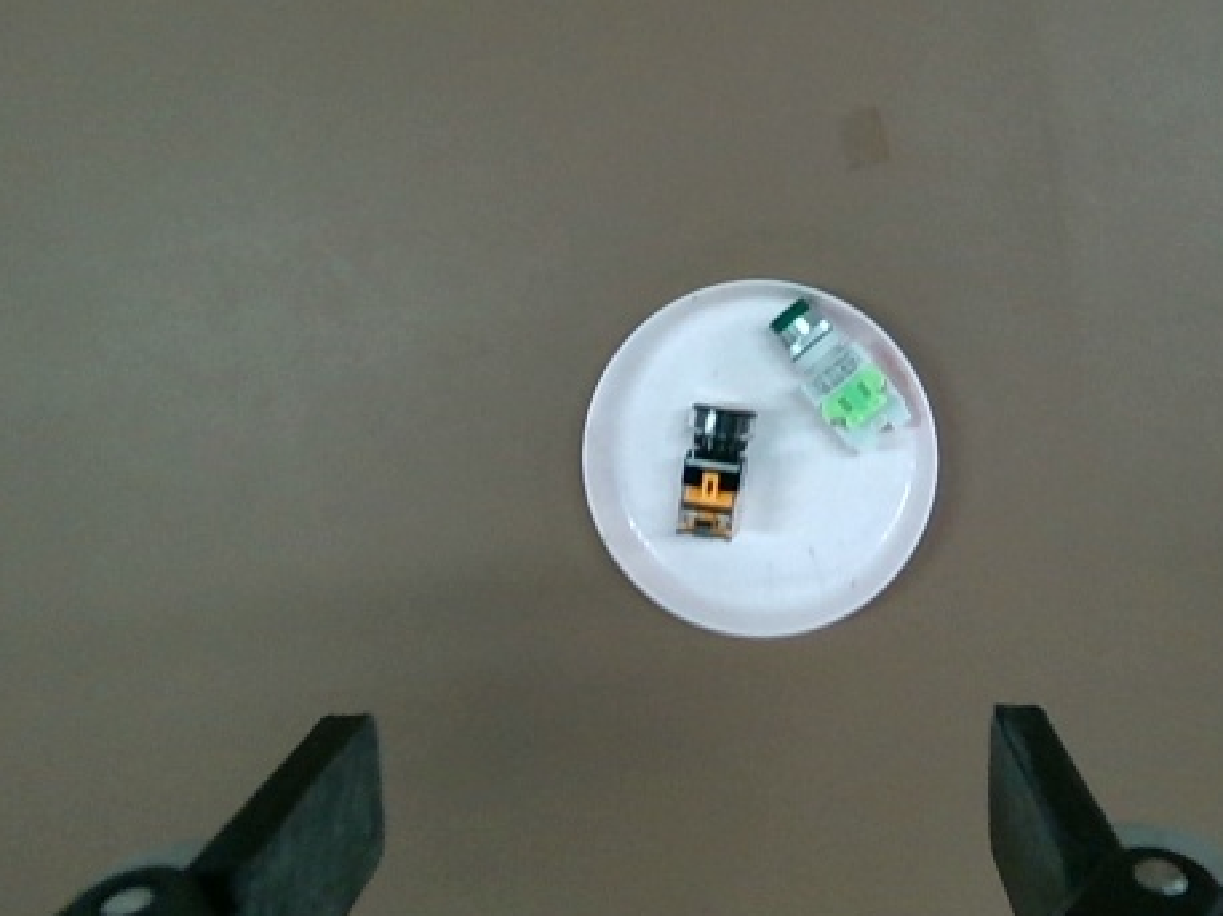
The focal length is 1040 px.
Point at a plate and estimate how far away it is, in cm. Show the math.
Pixel: (834, 516)
Opposite edges: (759, 281), (759, 636)
Apparent span = 636 - 281 = 355 px
True span ≈ 18.6 cm
Depth = focal length · true span / apparent span = 1040 · 18.6 / 355 = 54.5 cm
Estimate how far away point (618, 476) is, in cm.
55.6
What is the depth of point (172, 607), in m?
0.587
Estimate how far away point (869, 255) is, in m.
0.547
